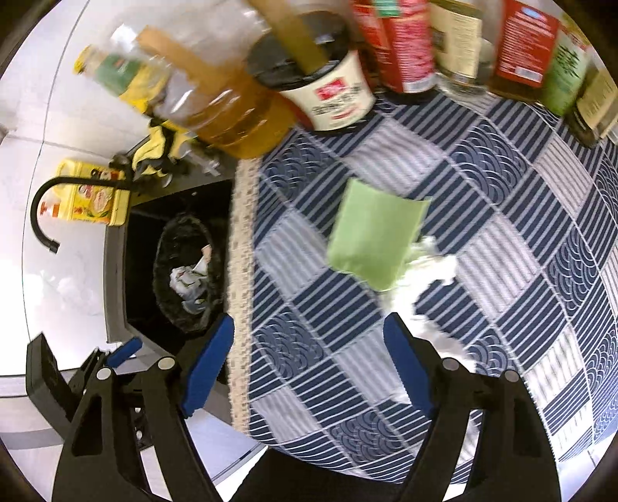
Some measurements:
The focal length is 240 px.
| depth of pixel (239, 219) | 0.29 metres |
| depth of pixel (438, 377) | 0.07 metres |
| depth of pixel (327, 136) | 0.24 metres |
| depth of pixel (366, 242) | 0.20 metres |
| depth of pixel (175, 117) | 0.18 metres |
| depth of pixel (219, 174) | 0.32 metres |
